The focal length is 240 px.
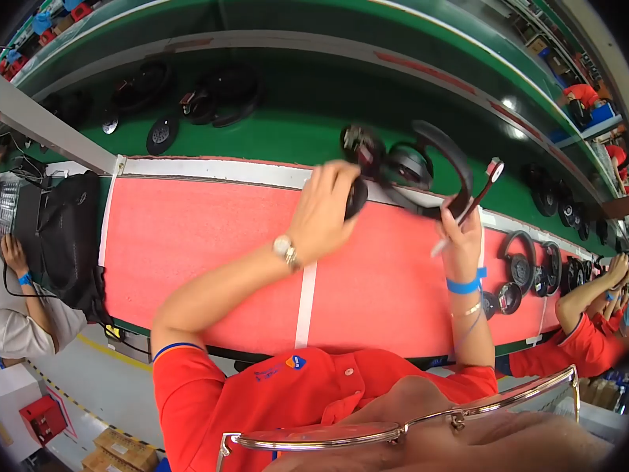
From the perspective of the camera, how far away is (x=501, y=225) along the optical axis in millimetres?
437

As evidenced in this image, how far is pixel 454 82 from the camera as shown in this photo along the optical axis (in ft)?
1.47

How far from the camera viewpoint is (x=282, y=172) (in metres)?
0.39

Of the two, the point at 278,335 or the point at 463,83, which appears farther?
the point at 463,83

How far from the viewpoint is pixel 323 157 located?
1.582 ft

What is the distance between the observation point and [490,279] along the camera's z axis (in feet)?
1.34

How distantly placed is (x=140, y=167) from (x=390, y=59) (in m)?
0.60

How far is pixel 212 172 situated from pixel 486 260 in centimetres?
56.6

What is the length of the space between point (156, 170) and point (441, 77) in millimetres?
673

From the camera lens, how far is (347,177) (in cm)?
29.3

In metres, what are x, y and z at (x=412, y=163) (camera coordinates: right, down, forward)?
(0.121, -0.089, 0.271)

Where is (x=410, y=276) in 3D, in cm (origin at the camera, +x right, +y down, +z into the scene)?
(16.9, 7.1, 39.6)

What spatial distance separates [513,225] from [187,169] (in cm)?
72.5

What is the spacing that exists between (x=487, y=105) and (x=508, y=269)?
0.44 m

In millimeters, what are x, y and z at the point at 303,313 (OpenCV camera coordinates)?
(-17, 121, 365)

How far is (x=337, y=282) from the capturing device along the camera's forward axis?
0.38 metres

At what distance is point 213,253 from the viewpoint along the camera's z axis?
1.165 ft

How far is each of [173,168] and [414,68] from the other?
574 mm

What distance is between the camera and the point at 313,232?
0.973 ft

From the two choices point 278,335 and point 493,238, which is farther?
point 493,238
